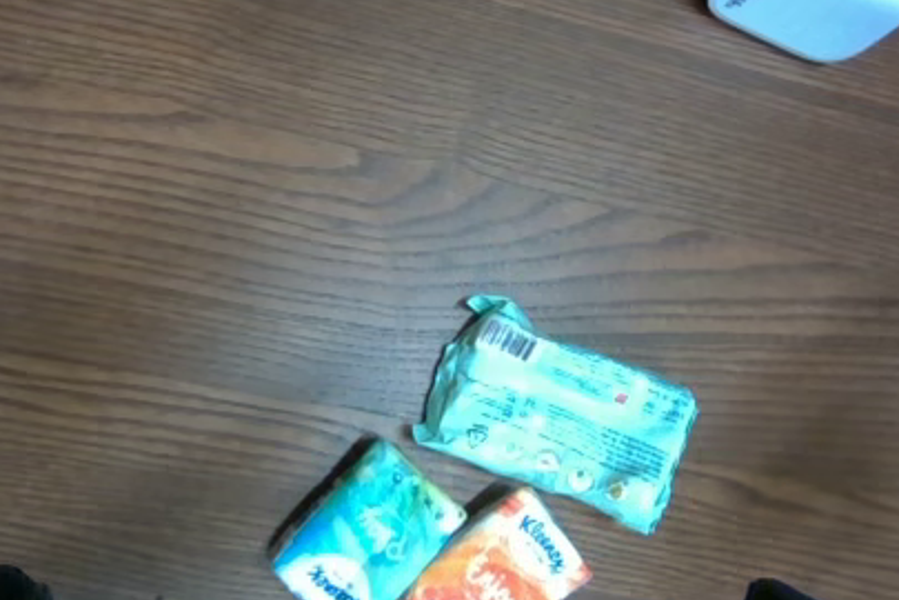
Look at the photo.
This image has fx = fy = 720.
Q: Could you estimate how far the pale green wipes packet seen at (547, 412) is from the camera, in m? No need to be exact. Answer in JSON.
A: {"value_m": 0.33}
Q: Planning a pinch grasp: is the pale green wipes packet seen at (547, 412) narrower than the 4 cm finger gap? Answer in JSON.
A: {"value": false}
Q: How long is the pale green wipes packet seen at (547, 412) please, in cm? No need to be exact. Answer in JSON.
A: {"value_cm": 12}
